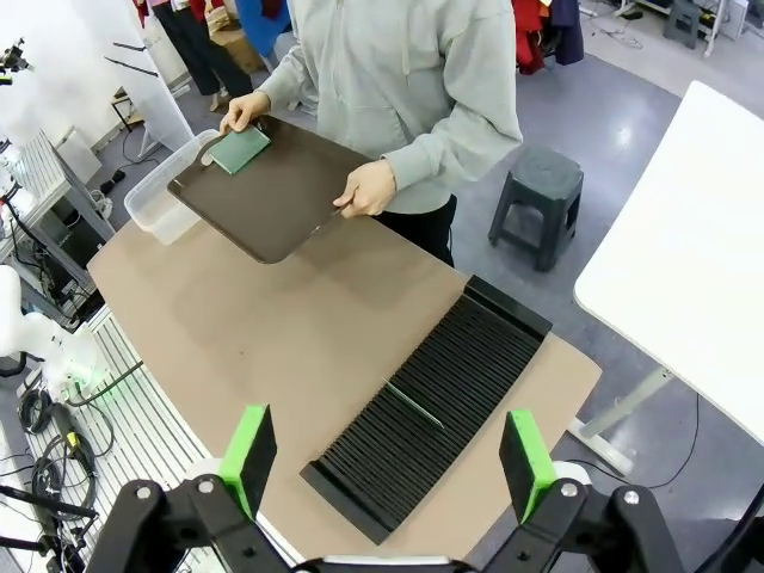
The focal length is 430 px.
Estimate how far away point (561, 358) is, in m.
0.72
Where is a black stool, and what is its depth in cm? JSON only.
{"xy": [544, 179], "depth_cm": 155.1}
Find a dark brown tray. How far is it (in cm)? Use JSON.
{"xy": [269, 208], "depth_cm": 75.2}
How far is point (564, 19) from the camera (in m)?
2.03
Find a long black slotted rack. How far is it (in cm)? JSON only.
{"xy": [394, 453], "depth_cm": 67.8}
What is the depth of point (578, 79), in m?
2.48
